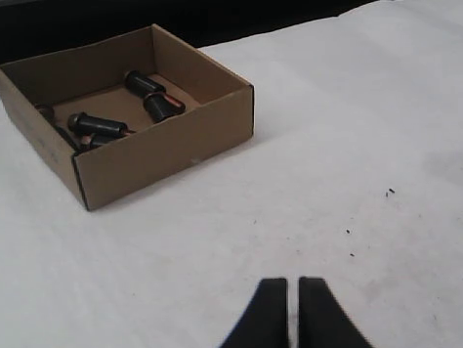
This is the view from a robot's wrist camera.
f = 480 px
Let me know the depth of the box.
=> 0.352 m
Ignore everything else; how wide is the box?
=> 0.156 m
